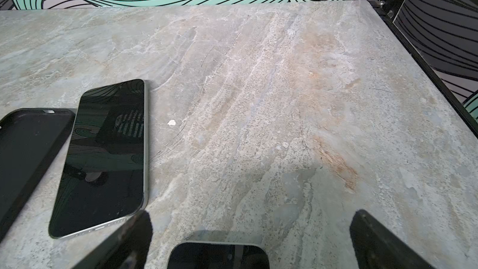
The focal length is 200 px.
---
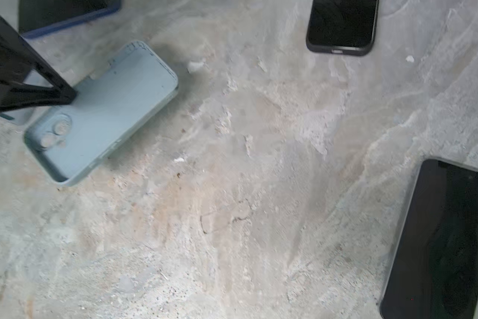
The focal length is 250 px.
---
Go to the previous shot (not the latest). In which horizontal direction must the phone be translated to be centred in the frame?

right

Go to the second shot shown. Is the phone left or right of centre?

right

